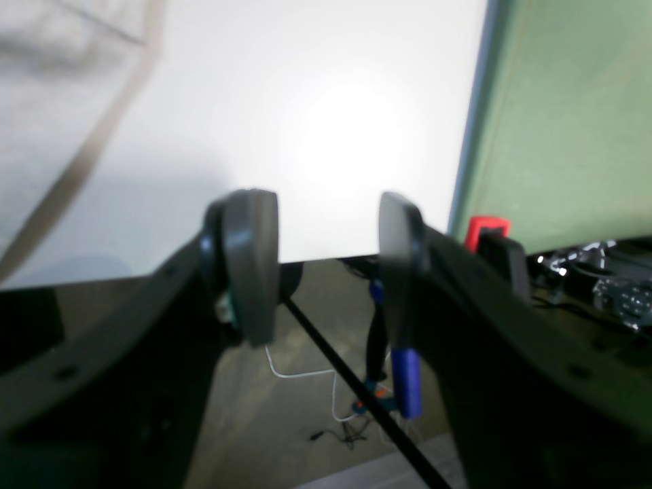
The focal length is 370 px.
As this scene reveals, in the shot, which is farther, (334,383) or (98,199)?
(334,383)

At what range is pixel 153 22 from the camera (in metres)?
0.120

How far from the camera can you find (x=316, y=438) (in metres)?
1.196

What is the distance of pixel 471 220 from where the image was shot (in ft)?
0.691

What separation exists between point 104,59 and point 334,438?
1316 mm

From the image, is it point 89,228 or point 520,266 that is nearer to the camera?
point 89,228

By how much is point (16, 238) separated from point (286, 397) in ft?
3.523

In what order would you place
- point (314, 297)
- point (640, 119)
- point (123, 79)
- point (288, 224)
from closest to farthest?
point (123, 79) → point (288, 224) → point (640, 119) → point (314, 297)

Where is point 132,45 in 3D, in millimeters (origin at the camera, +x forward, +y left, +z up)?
(120, 63, 64)

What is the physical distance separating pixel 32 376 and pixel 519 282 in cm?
19.8

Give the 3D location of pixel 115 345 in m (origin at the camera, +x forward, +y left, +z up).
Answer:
(0.062, 0.035, -0.017)

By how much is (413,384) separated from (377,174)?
19.1 centimetres

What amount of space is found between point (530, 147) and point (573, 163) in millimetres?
47

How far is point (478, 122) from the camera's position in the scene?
196mm

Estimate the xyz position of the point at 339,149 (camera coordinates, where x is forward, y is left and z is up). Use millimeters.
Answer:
(167, -6, 42)

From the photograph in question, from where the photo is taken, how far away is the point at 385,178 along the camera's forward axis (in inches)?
7.20

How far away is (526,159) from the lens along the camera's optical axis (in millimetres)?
218

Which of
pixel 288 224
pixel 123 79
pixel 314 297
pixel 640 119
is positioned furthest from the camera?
pixel 314 297

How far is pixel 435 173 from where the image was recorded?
0.196m

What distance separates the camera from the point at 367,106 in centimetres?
16.6

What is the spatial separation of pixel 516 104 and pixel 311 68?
4.73 inches

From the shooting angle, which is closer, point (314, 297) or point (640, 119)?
point (640, 119)

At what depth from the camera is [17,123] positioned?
4.46 inches
